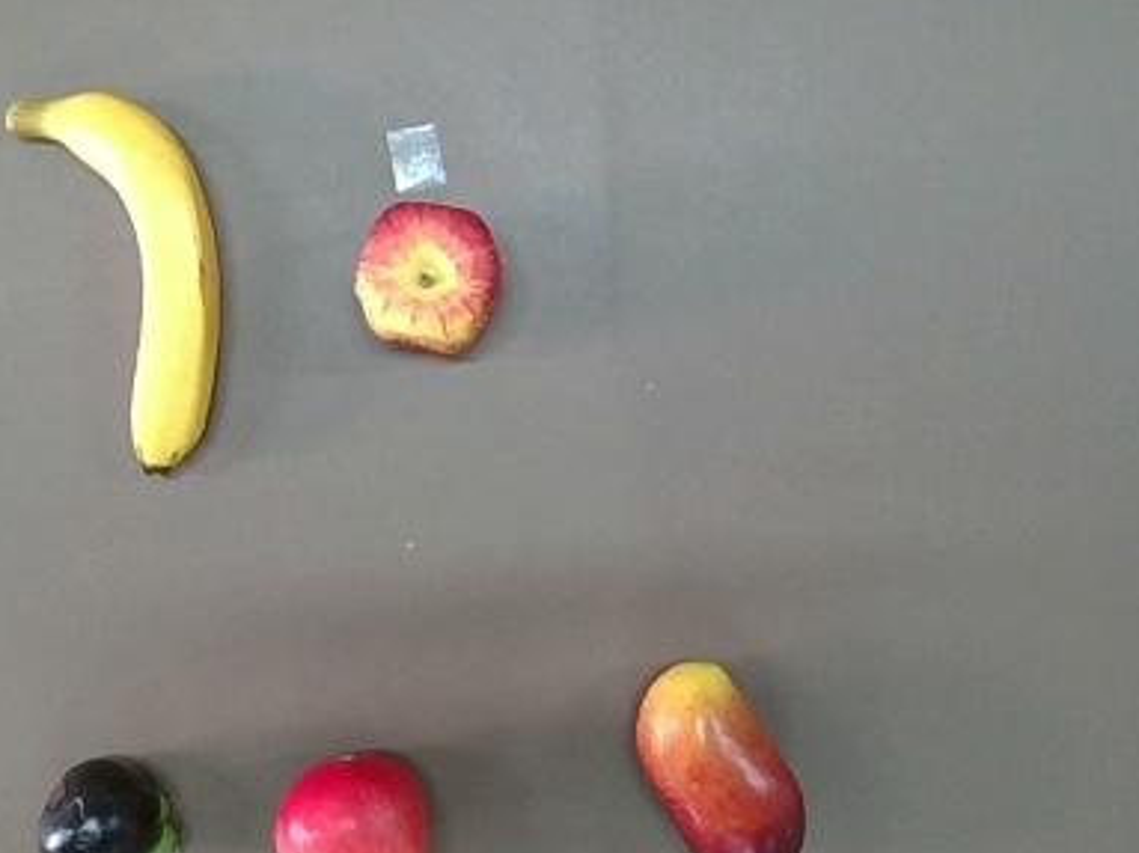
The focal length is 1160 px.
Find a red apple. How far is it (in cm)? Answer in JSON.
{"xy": [429, 274], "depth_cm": 51.9}
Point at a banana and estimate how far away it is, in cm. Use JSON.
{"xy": [99, 126], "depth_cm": 54.7}
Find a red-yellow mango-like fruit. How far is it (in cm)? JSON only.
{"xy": [721, 777], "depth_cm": 54.5}
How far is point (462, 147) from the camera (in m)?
0.559
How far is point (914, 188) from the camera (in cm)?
55.2
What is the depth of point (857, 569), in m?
0.582
